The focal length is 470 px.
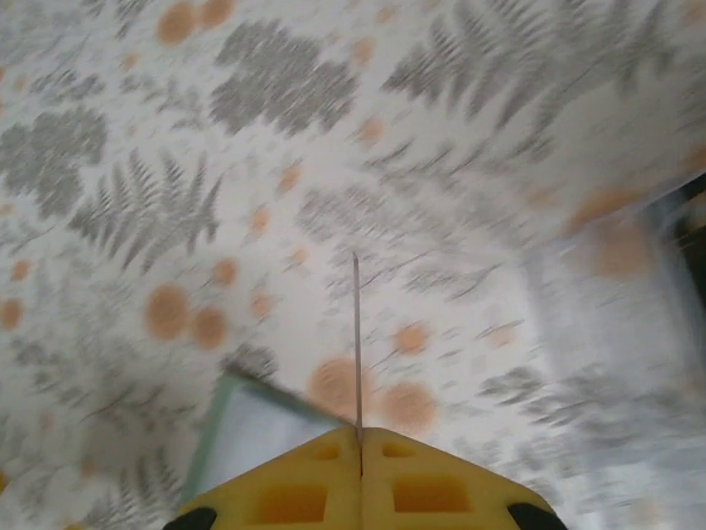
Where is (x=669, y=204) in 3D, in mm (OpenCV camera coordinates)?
(122, -23, 180)

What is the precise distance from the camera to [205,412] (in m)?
0.311

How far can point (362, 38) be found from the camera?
0.313 m

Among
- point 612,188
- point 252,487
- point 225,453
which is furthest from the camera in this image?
point 225,453

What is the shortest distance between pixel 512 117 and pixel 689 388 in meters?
0.162

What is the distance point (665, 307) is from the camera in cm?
22.1

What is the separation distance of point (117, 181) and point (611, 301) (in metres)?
0.364

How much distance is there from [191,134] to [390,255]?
19.0 cm

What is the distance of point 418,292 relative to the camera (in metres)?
0.269

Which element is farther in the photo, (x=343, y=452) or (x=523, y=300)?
(x=523, y=300)

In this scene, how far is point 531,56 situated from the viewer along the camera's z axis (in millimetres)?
267

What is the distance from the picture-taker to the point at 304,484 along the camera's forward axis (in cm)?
7.0

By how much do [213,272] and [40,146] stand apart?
0.244 metres

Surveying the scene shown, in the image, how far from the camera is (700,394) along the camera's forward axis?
209mm

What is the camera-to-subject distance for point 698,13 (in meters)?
0.237

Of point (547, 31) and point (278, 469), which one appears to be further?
point (547, 31)

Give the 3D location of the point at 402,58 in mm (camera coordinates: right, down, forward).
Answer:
(31, -131, 299)
